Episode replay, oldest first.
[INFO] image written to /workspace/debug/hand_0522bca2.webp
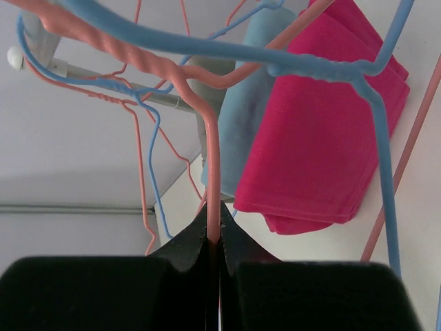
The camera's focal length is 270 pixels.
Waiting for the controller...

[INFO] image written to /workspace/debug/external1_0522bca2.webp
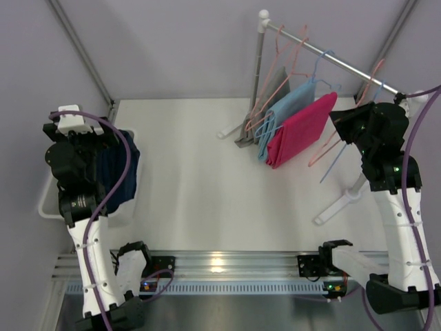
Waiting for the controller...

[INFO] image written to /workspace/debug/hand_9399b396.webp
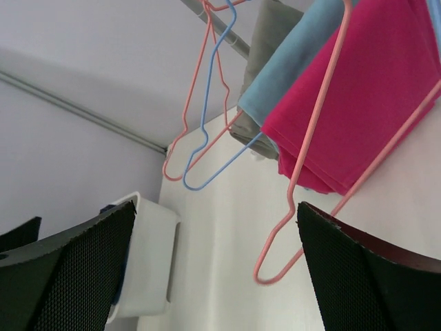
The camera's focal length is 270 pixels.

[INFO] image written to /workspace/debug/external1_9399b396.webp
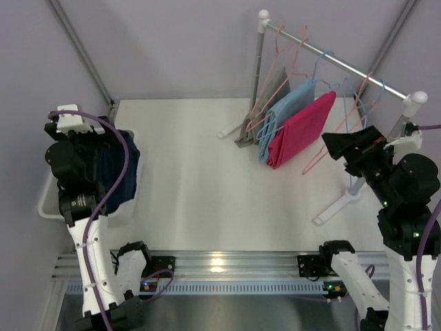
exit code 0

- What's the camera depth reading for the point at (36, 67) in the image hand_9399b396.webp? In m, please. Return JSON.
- {"result_m": 0.82}
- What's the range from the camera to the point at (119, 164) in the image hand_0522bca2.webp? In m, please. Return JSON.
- {"result_m": 0.83}
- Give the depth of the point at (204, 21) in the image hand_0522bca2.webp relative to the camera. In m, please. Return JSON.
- {"result_m": 0.53}
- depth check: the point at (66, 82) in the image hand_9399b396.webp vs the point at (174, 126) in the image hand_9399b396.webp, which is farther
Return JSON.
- {"result": "point at (174, 126) in the image hand_9399b396.webp"}
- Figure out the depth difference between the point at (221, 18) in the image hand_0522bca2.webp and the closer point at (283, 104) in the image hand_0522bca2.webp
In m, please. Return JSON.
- {"result_m": 0.25}
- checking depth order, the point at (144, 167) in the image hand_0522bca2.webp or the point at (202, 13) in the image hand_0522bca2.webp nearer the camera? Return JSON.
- {"result": "point at (202, 13) in the image hand_0522bca2.webp"}
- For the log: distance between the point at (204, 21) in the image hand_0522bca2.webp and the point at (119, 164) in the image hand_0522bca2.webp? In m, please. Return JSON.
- {"result_m": 0.50}
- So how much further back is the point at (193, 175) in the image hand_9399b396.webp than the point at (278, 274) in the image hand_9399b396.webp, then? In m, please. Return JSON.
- {"result_m": 0.37}
